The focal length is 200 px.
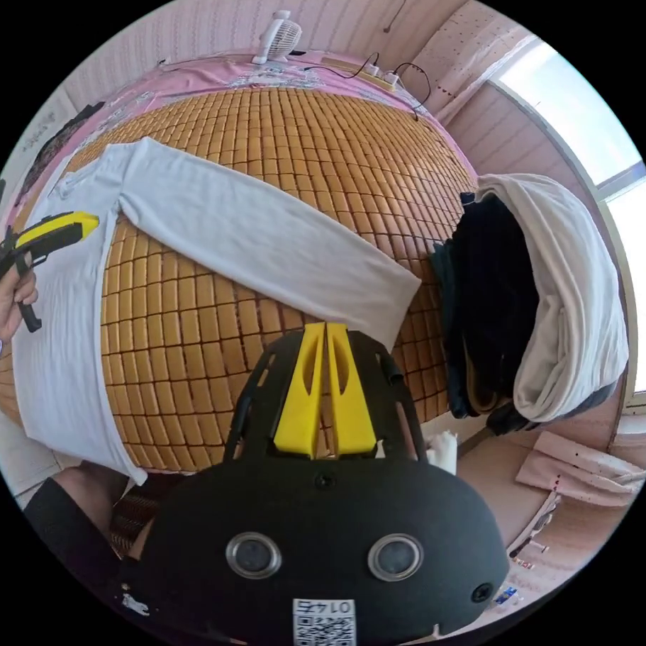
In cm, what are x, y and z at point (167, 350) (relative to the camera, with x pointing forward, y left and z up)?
(20.5, 19.6, -3.5)

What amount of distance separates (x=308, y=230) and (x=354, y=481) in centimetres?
28.4

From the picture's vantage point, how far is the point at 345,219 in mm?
286

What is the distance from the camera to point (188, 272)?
224mm

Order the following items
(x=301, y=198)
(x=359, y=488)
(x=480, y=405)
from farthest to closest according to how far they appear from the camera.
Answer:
(x=301, y=198) > (x=480, y=405) > (x=359, y=488)

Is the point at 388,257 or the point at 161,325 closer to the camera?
the point at 161,325

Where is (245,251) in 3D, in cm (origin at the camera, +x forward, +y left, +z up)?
(24.2, 10.3, 9.5)

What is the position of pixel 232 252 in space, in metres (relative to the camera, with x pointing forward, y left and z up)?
(0.239, 0.120, 0.094)

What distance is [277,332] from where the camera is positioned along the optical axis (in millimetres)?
240

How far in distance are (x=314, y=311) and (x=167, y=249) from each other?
0.231m

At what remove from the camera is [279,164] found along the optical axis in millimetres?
281

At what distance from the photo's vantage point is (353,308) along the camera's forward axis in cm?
26.5

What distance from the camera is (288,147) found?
294 mm

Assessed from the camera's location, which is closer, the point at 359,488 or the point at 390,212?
the point at 359,488

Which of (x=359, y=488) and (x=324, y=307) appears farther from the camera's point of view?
(x=324, y=307)

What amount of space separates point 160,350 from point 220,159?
33.9cm

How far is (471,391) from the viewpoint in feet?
0.677

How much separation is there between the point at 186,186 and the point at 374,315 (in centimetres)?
36.8

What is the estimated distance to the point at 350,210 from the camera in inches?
11.47

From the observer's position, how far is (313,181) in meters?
0.289

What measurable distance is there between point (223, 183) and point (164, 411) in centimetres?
34.4

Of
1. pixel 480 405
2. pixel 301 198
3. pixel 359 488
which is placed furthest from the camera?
pixel 301 198

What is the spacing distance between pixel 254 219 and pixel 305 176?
5.07 inches
